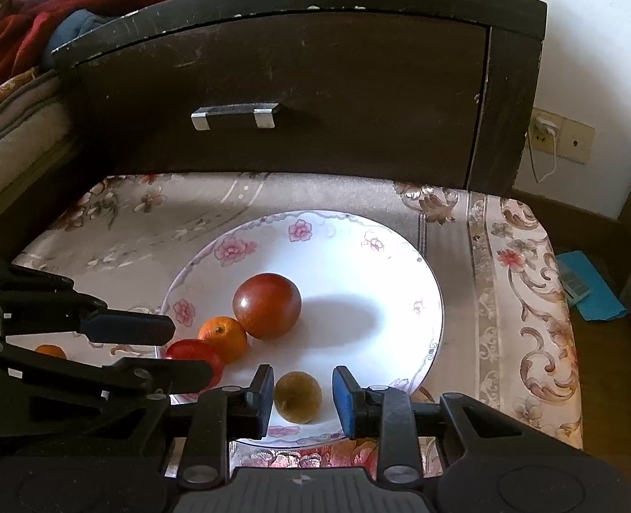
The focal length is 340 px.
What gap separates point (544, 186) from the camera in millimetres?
631

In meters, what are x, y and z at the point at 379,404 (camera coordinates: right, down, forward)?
(0.020, 0.045, 0.096)

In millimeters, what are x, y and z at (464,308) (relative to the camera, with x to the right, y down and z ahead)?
(109, 36, 232)

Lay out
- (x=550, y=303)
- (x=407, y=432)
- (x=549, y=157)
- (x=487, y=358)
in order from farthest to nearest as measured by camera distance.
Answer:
(x=549, y=157) > (x=550, y=303) > (x=487, y=358) > (x=407, y=432)

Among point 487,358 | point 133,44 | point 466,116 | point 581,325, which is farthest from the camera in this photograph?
point 581,325

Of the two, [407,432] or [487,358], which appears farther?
[487,358]

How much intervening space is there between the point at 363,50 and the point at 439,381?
10.25 inches

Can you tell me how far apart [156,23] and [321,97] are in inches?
7.57

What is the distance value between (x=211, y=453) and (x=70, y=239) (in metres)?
0.405

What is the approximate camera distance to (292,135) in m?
0.325

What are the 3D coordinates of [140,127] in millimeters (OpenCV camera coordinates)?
(-210, -163, 360)

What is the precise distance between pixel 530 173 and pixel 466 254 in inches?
20.62

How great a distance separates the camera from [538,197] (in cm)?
64.3

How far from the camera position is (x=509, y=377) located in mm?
187

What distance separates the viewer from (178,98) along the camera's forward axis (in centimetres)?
32.4

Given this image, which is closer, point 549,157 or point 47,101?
point 47,101

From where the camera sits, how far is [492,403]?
0.578 ft

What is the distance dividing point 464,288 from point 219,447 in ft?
0.747

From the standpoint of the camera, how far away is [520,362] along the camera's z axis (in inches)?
7.59

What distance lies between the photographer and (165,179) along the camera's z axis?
0.388 meters

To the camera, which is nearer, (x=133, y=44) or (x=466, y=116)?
(x=466, y=116)

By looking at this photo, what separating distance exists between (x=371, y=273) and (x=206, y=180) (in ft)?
0.756

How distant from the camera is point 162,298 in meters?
0.270
